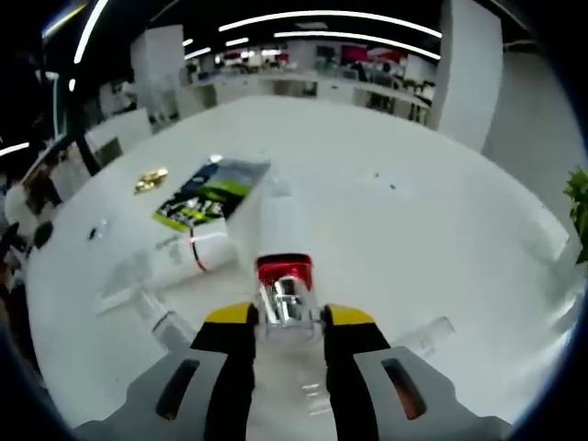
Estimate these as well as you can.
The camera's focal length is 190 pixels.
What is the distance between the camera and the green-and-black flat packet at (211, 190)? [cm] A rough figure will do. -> Around 26 centimeters
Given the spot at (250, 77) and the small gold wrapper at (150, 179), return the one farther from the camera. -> The spot at (250, 77)
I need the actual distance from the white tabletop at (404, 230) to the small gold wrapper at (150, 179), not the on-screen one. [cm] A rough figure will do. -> Around 43 centimeters
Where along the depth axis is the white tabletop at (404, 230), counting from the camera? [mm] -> Around 213 millimeters
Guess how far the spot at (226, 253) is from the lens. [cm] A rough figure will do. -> Around 17 centimeters
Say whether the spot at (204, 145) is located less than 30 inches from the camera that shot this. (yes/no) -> Yes
